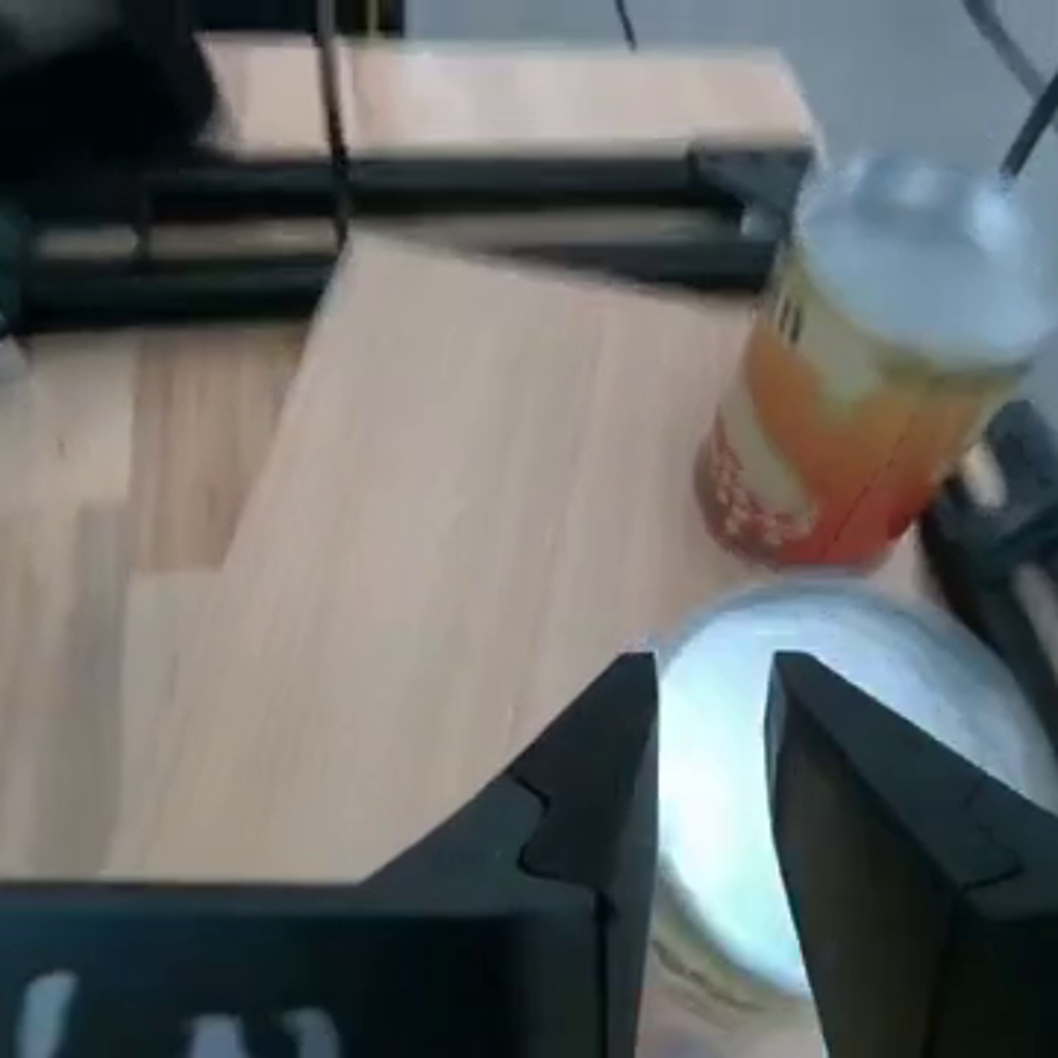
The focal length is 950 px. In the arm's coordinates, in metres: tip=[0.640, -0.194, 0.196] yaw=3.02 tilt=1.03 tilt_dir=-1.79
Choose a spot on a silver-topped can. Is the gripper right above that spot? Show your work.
Silver-topped can: at (730, 753)
Going straight down, the gripper lands at: (558, 1013)
Offset right in the image: about 0.012 m
Offset up in the image: about 0.012 m
Image right, in the arm's axes = (cos(yaw), sin(yaw)) = (cos(3.02), sin(3.02)) = (-0.993, 0.121)
Image up, in the arm's axes = (-sin(yaw), cos(yaw)) = (-0.121, -0.993)
Move = offset right * image right + offset up * image up = 0.012 * (-0.993, 0.121) + 0.012 * (-0.121, -0.993) = (-0.013, -0.010) m
Goal = tip + move = (0.640, -0.194) + (-0.013, -0.010) = (0.627, -0.204) m
Distance to move = sqrt((-0.013)^2 + (-0.010)^2) = 0.016 m
Lined up (within 0.02 m)? 0.016 < 0.02, so yes
